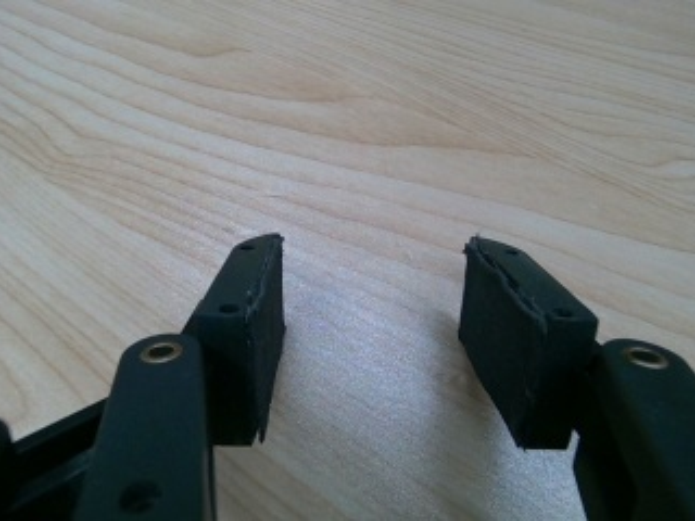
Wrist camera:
1. Given 10 cm, is the spot at pixel (237, 85) nearer the camera than that?
no
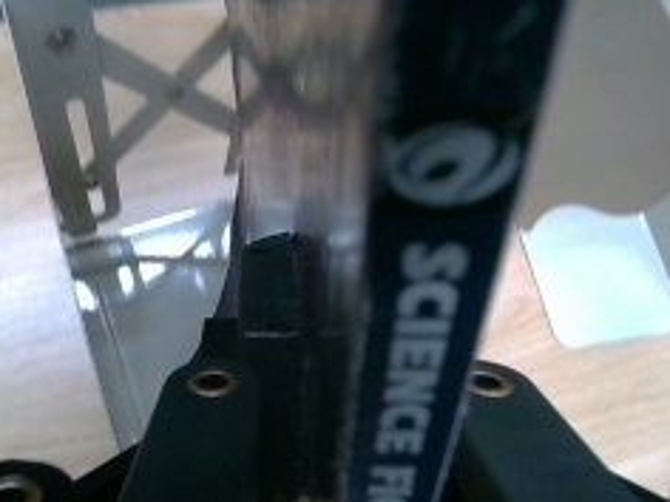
2. Given 52 cm, is the spot at pixel (643, 21) nearer the camera than that?
yes
